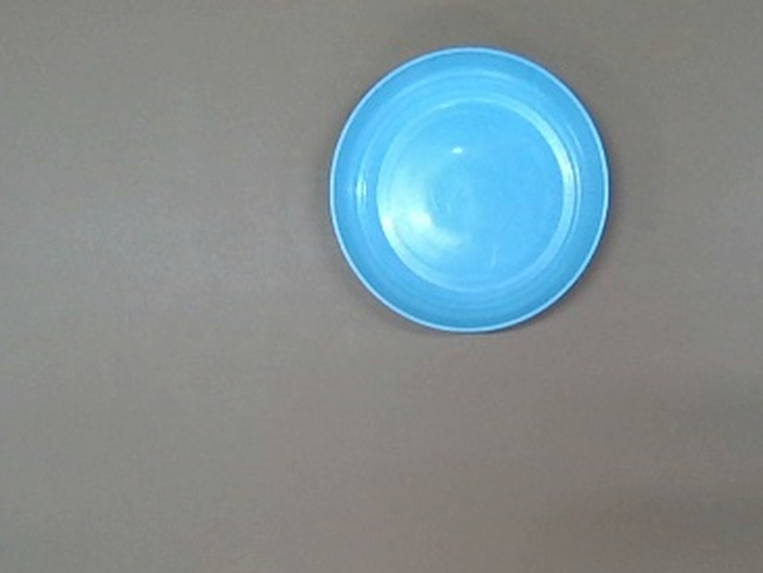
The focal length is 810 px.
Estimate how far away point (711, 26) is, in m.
0.581
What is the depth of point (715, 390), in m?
0.613
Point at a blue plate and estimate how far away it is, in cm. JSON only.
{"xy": [471, 166], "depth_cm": 59.4}
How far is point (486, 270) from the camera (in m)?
0.603
